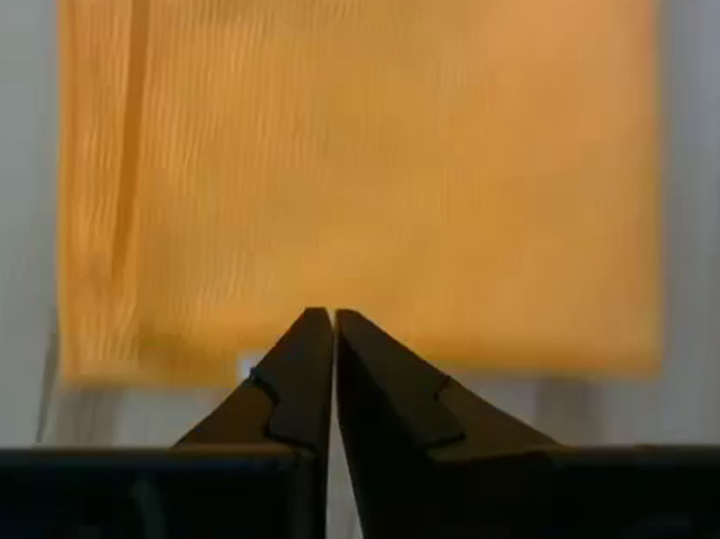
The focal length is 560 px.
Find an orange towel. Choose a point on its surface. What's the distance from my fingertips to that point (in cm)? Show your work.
Where the fingertips would meet: pixel (333, 332), depth: about 11.0 cm
Orange towel: pixel (363, 86), depth: about 14.6 cm
Forward = object depth - fingertip depth = 14.6 - 11.0 = 3.6 cm
Right of the fingertips: about 1.1 cm
Down from the fingertips: about -5.8 cm
Total distance = sqrt(forward^2 + right^2 + down^2) = sqrt(3.6^2 + 1.1^2 + (-5.8)^2) = 6.9 cm
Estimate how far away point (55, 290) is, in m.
0.144
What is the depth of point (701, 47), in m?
0.153
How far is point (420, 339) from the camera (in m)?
0.144
